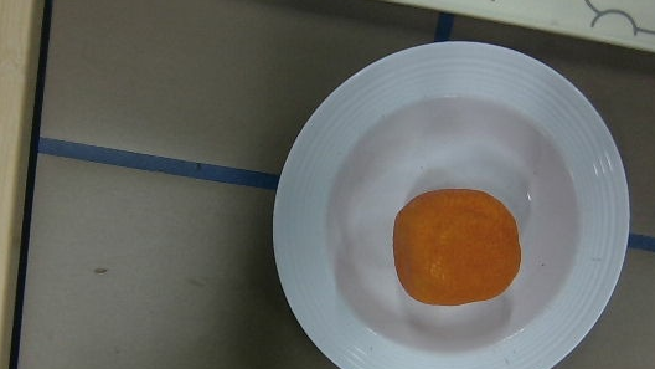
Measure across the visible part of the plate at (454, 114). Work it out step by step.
Physical span ≈ 22.1 cm
Edge pixels: (274, 222), (628, 222)
Span in pixels = 628 - 274 = 354 px
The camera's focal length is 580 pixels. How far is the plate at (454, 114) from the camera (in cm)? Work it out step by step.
Distance = focal length × physical span / span in pixels = 580 × 22.1 / 354 = 36.2 cm
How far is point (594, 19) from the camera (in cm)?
36.9
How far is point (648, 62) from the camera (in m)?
0.380
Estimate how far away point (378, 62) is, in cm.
33.0
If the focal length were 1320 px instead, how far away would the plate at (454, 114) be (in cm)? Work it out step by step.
Distance = focal length × physical span / span in pixels = 1320 × 22.1 / 354 = 82.4 cm
